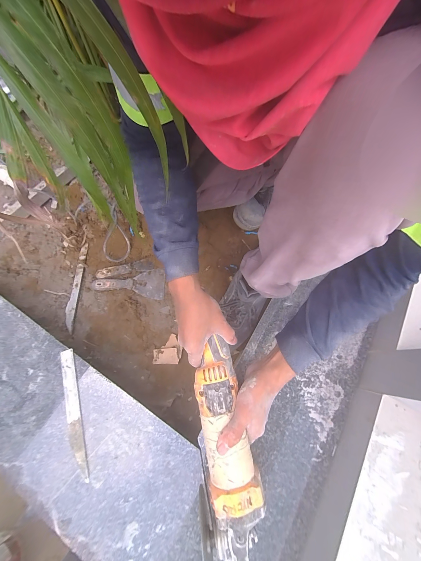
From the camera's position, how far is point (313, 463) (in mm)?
356

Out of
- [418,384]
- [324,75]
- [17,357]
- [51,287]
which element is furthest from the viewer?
[51,287]

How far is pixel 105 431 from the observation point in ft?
1.243

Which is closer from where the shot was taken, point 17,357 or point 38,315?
point 17,357

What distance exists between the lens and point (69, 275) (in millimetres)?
601

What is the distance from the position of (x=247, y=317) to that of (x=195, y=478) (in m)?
0.315

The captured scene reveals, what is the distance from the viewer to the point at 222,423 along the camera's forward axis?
0.285 metres

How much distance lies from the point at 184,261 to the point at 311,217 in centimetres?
17.6

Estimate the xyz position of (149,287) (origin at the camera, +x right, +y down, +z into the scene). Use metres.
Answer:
(-0.180, 0.020, 0.607)

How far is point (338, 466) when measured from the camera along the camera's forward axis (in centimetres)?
34.2

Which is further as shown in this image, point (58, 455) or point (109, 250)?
point (109, 250)

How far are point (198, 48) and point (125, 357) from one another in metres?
0.581

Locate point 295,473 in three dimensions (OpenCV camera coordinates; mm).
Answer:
(146, 333, 350)

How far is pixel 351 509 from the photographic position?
0.936ft

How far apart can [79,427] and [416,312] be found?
2.184 ft

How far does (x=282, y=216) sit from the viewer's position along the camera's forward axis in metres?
0.216

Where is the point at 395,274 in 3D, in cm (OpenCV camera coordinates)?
(22.1, -0.7, 24.3)

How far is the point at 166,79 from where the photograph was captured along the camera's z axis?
13.2 centimetres

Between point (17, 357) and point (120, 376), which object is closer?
point (17, 357)

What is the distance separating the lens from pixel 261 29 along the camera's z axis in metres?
0.097

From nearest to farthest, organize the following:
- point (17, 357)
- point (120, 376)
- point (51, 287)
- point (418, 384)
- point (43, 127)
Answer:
1. point (43, 127)
2. point (418, 384)
3. point (17, 357)
4. point (120, 376)
5. point (51, 287)

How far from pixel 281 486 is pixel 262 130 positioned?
1.664 ft

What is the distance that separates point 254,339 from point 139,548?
1.255ft
